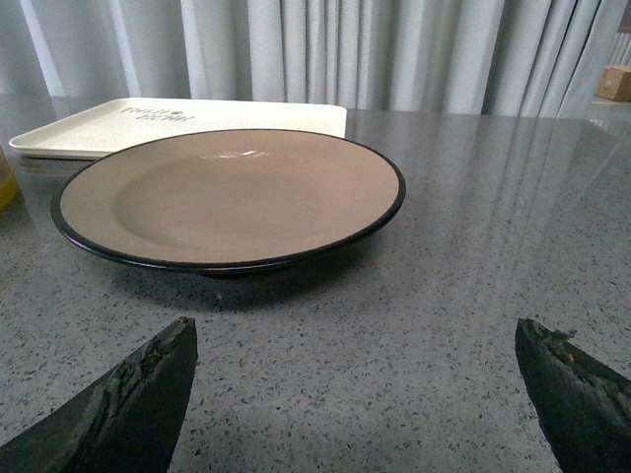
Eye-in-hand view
Distance, pixel [407, 434] to the desk at pixel [444, 297] in centimeters? 9.7 cm
Distance, pixel [453, 326] to pixel [65, 344] in centimeters? 20.1 cm
Distance, pixel [519, 446] to pixel [101, 16] in centimeters? 83.3 cm
Distance, pixel [434, 288] to pixel [465, 441] in centimeters? 10.2 cm
Looking at this photo, what's the depth of pixel [407, 434] in centimeters? 15.8 cm
Pixel [65, 344] closer than the desk at pixel [444, 297]? Write 1 for yes and 0 for no. 1
Camera-to-pixel [465, 441] range in centimeters? 15.5 cm
